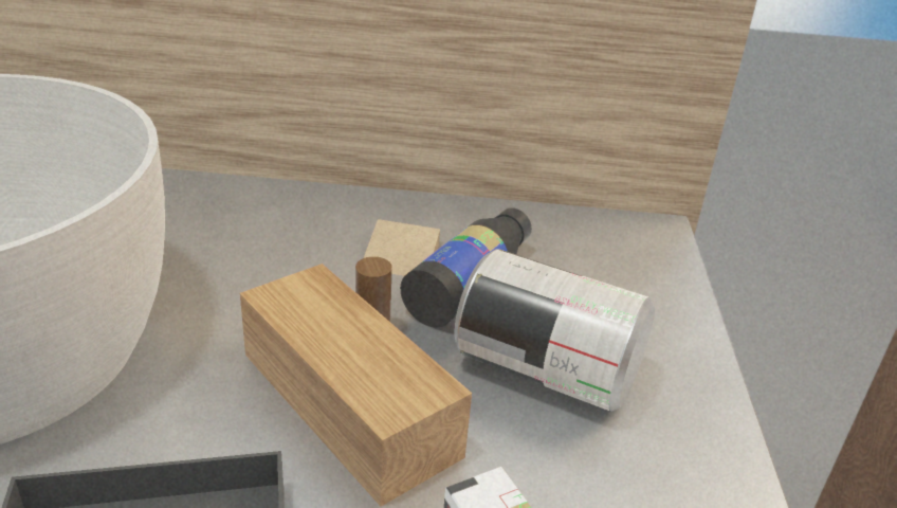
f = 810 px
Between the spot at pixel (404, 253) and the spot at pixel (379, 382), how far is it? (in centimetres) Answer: 20.5 cm.
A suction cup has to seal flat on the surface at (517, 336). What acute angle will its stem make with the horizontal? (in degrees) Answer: 19 degrees.
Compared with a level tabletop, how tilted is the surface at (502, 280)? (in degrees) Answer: 25 degrees.
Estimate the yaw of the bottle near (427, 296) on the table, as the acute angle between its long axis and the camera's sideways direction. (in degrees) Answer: 57 degrees.
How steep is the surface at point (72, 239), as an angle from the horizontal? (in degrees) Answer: 90 degrees.
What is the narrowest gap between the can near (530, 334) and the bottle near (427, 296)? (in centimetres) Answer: 1.2 cm.
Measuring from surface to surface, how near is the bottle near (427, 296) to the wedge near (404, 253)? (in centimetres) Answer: 1.6 cm.
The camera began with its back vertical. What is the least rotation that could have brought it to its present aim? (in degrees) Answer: 33 degrees.
